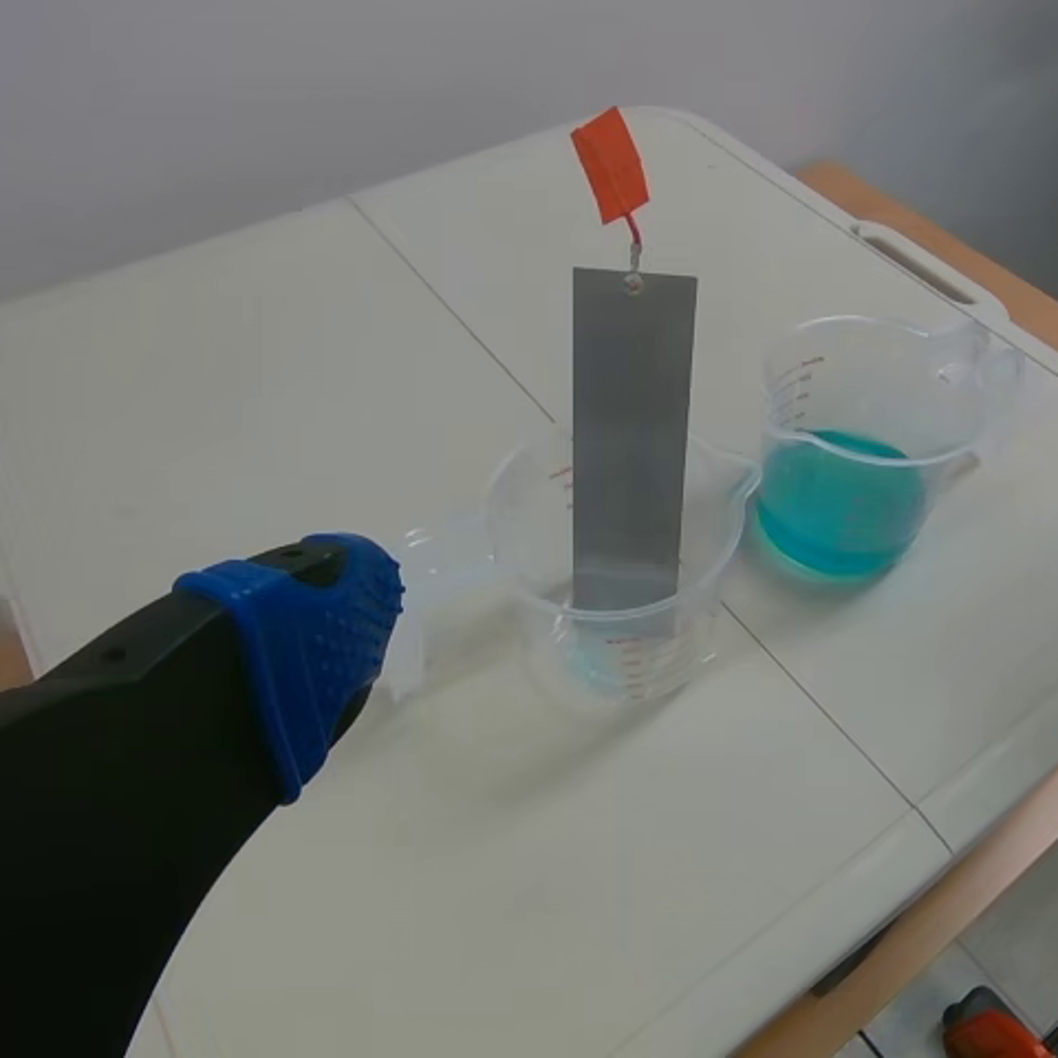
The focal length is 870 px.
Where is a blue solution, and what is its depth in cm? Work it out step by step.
Pixel: (843, 516)
Endpoints: (758, 496), (915, 532)
Size in the image = sqrt((915 - 758)^2 + (532 - 496)^2) = 161 px
Real size ≈ 7.2 cm
Distance from the camera = focal length * real size / size in the image = 870 * 7.2 / 161 = 38.9 cm
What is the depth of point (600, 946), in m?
0.295
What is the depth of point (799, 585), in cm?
39.5
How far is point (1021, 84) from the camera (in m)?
1.111
